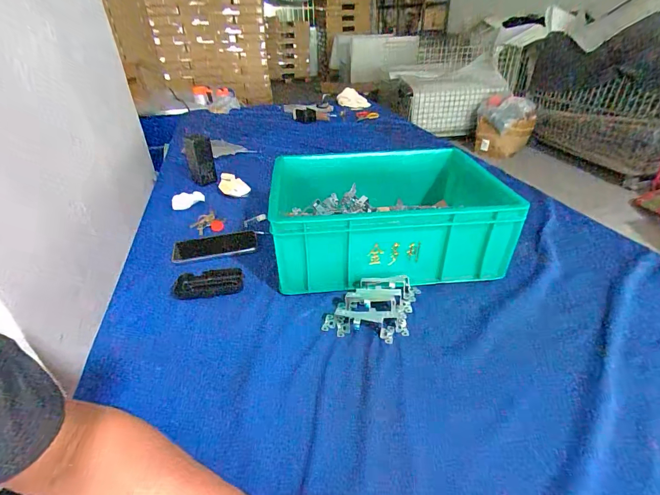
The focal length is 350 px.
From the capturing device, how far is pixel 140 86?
212.8cm

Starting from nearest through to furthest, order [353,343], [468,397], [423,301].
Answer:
[468,397]
[353,343]
[423,301]

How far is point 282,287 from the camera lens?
0.58 metres

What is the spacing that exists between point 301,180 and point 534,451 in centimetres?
66.5

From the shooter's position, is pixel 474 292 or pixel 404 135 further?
pixel 404 135

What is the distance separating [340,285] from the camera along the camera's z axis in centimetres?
59.2

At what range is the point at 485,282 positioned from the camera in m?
0.60

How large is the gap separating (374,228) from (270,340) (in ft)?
0.77

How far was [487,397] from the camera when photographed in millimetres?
448

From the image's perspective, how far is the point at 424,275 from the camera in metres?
0.60

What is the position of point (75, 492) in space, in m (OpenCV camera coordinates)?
(-0.215, 0.206, 0.293)

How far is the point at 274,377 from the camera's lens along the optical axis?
50.6 cm

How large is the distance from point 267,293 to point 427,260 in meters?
0.28

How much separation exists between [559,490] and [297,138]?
5.326 feet

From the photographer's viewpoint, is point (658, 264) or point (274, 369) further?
point (658, 264)

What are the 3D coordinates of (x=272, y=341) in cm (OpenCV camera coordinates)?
(-8.9, 14.5, 53.6)

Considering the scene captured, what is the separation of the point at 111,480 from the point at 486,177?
0.78 metres

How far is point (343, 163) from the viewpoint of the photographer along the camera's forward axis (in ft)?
2.57

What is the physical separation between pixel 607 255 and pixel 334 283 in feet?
1.72

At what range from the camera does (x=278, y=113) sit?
5.530 ft

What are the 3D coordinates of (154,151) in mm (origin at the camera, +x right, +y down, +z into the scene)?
(-780, -427, 1543)

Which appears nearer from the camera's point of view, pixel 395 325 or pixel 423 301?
pixel 395 325

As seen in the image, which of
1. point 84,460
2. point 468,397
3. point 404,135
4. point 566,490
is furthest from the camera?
point 404,135
